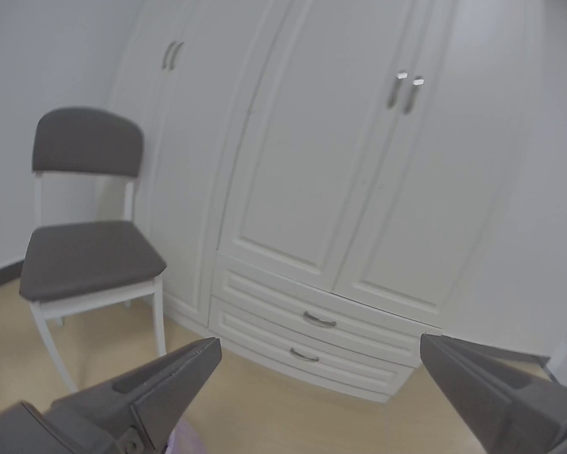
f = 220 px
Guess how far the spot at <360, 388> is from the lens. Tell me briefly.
Close to 68.6 cm.
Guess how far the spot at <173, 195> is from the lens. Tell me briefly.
Close to 74.3 cm.
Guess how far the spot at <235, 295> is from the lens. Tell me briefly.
Close to 74.1 cm.
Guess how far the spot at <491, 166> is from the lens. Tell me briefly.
Close to 41.0 cm.
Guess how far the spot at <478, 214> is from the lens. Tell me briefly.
Close to 44.8 cm.
